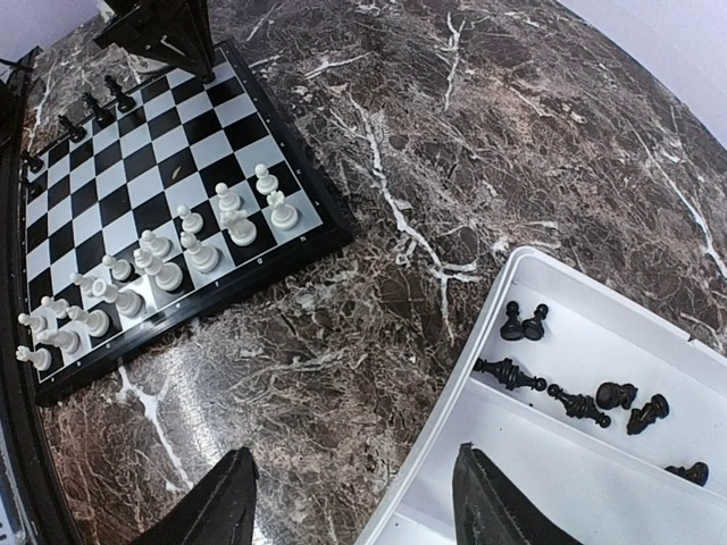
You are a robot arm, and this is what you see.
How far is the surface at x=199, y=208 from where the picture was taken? Around 0.268 meters.
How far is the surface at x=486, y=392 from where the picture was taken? Around 0.209 meters.
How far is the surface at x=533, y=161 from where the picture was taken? Around 0.280 meters.
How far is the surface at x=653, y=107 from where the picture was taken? Around 0.299 meters.
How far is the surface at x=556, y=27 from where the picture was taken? Around 0.351 meters.
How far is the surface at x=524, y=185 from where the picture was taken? Around 0.272 meters.
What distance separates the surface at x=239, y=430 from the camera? It's roughly 0.224 meters from the lens.
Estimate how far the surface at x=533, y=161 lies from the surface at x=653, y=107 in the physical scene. My estimate is 0.193 meters.
